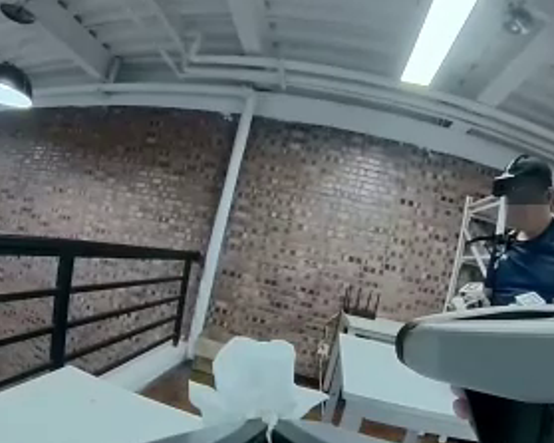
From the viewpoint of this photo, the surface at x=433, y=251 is 262.7 cm away.
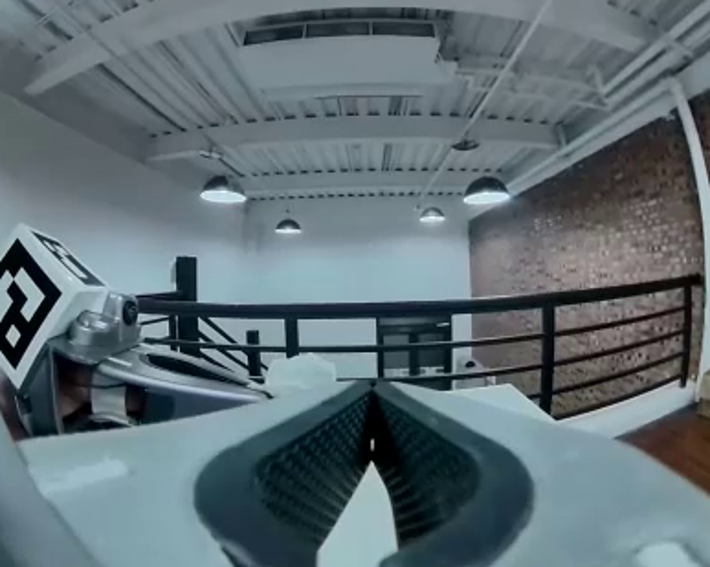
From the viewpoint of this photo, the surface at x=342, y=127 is 298.6 cm away.
